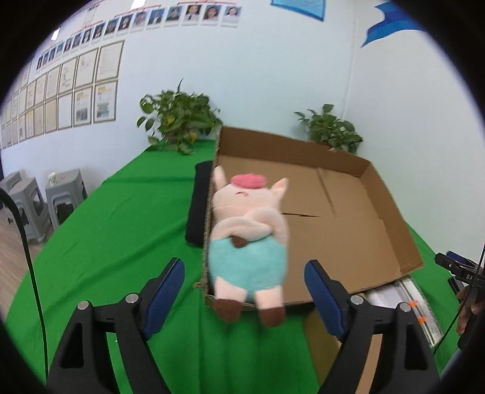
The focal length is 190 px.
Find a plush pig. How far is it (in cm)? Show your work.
Position in the image: (247, 239)
Endpoints: (208, 244), (288, 248)
Span in pixels = √((288 - 208)² + (248 - 244)²) = 80 px
Physical span ≈ 8.7 cm
Distance = focal length × physical span / span in pixels = 190 × 8.7 / 80 = 20.7 cm
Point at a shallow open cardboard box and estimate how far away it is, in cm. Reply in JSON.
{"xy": [348, 230], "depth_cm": 35.7}
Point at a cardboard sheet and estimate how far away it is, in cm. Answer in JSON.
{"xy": [324, 342], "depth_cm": 16.4}
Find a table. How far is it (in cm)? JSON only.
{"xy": [121, 230], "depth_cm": 32.1}
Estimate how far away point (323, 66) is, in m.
0.90
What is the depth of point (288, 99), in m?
1.04
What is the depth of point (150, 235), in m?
0.33
